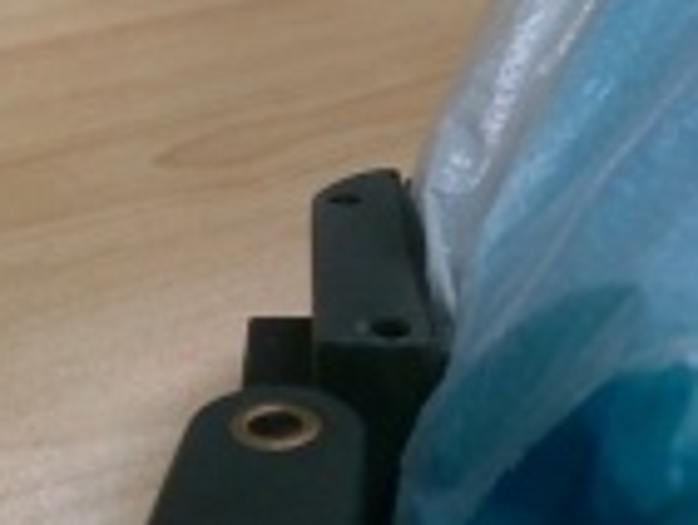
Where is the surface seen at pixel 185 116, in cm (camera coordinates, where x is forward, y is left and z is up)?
(30.0, 4.5, 4.0)

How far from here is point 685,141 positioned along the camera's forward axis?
0.08 m

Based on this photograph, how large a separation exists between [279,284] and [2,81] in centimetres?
9.0

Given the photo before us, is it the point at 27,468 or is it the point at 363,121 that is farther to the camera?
the point at 363,121

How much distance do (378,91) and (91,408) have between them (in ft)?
0.47

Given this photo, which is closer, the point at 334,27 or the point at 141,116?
the point at 141,116

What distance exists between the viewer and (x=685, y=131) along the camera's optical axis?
7.7 cm

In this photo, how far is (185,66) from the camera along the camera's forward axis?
0.31 m

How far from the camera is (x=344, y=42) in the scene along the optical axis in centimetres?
34.2

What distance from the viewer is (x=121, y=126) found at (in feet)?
0.95

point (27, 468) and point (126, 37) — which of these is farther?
point (126, 37)

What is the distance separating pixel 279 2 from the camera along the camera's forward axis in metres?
0.34

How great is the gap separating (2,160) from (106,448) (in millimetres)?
81

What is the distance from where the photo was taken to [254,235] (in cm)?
28.6

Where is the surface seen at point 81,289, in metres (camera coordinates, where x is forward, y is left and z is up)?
(0.257, 0.064, -0.007)

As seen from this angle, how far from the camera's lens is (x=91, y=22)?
30.6 cm

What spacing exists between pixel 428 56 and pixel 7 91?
13.7 cm

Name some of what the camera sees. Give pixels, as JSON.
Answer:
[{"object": "blue film", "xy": [685, 200]}]
